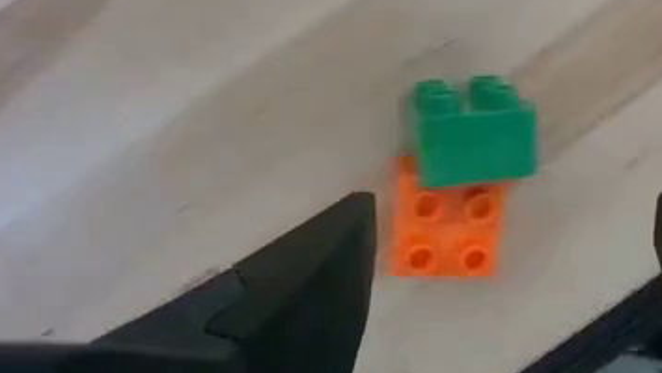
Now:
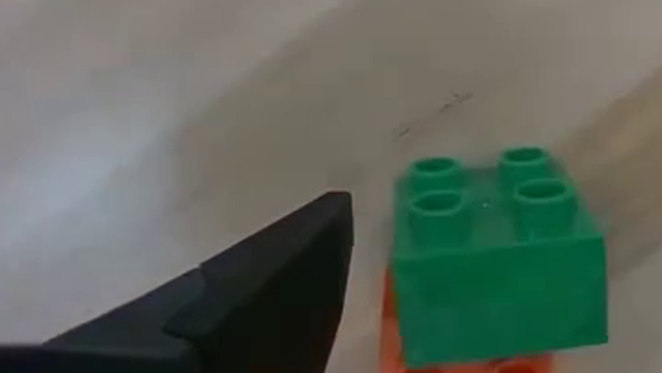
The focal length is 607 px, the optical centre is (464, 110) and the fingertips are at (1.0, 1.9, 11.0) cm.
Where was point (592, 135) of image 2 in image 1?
[526, 68]
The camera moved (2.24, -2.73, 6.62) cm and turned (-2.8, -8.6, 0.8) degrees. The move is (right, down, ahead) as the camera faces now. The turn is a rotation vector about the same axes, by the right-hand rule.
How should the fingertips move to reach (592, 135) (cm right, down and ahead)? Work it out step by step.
Match in image 1: (526, 68)
Lens distortion: small
Without the rotation = (526, 68) rotated by (2.8, 8.6, -0.8) degrees = (620, 35)
Disparity in y = 35 - 135 = -100 px
Pixels from centre = 35 - 110 = -75 px
Depth = (focal length · move down - pixels from centre · move ahead) / disparity = (607 · (-2.73) - (-75) · 6.62) / (-100) = (-1657.11 - (-496.5)) / (-100) = -1160.61 / (-100) = 11.6 cm
Right of the camera = (x - centre x) · depth / focal length = (592 - 464) · 11.6 / 607 = 2.4 cm
Down from the camera = (y - centre y) · depth / focal length = (135 - 110) · 11.6 / 607 = 0.5 cm
From the fingertips = (right, down, depth) - fingertips = (2.4, 0.5, 11.6) - (1.0, 1.9, 11.0) = (1.4, -1.4, 0.6) cm
Would closing now pinch that exact spot? maybe
